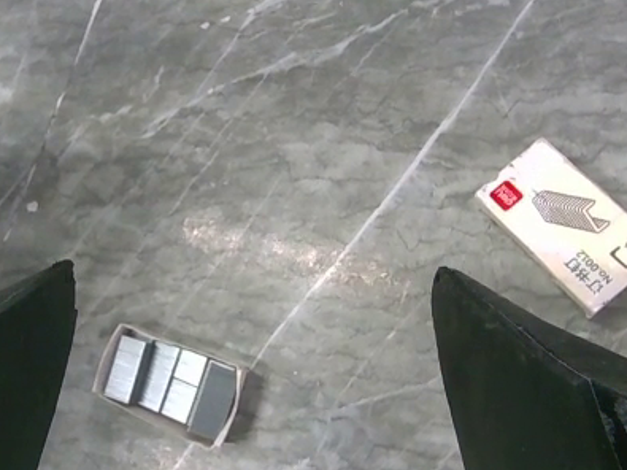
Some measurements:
Seen from the camera, the surface at (29, 77) lies at a depth of 12.5 inches.
Seen from the camera, the surface at (108, 291) lies at a depth of 10.7 inches.
Seen from the camera, the surface at (607, 211) lies at a depth of 8.1 inches.
Seen from the camera, the surface at (503, 408) lies at a depth of 4.2 inches.
Seen from the camera, the surface at (473, 7) lies at a depth of 10.0 inches.
Seen from the camera, the surface at (265, 129) lies at a depth of 10.6 inches.
